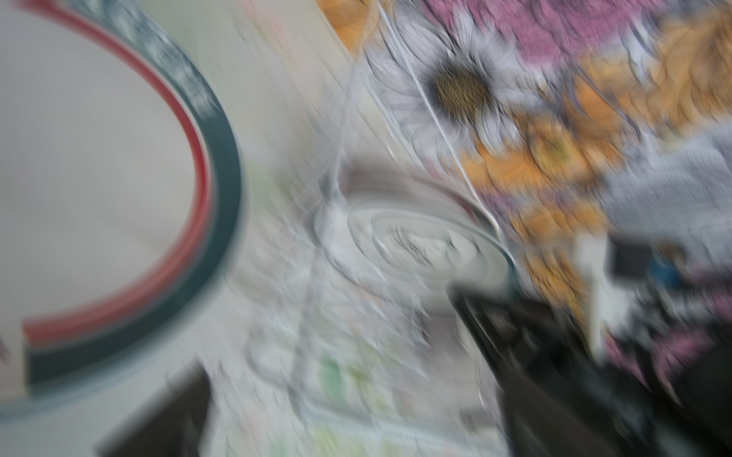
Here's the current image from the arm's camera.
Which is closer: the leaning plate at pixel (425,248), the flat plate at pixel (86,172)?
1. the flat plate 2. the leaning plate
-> 1
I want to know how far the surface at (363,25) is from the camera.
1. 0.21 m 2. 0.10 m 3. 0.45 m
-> 3
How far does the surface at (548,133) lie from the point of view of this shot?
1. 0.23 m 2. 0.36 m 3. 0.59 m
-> 3
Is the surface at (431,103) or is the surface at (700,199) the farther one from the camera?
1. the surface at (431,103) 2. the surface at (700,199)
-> 2
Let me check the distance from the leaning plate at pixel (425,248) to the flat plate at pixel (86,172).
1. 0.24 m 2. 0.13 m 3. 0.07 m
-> 1
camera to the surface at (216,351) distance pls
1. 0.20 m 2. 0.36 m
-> 1
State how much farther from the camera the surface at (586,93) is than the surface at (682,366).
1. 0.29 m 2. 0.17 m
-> 1
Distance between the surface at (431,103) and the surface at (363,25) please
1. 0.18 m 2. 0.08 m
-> 1
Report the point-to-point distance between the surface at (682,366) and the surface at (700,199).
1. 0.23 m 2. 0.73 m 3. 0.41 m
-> 2
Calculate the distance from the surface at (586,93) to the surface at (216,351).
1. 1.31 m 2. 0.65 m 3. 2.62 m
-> 2
